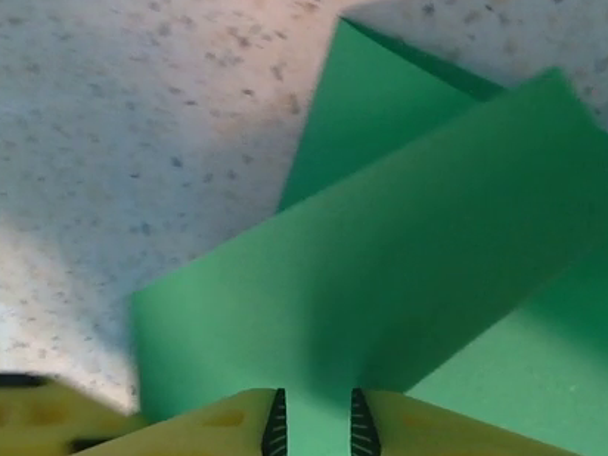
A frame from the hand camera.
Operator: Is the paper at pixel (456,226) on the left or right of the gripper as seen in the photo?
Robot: right
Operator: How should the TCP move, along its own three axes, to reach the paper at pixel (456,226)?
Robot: 2.2 cm to the right; 2.8 cm up; 1.3 cm forward
